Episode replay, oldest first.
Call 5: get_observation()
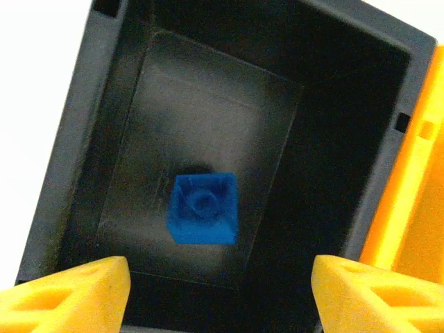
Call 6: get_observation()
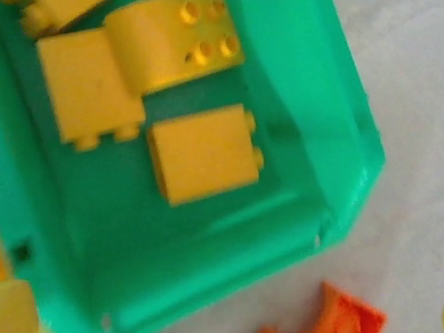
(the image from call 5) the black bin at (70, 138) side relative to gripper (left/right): Left.
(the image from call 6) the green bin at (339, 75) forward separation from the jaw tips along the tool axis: 3.0 inches.
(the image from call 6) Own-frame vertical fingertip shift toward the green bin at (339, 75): Up.
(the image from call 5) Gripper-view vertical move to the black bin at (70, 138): Up.
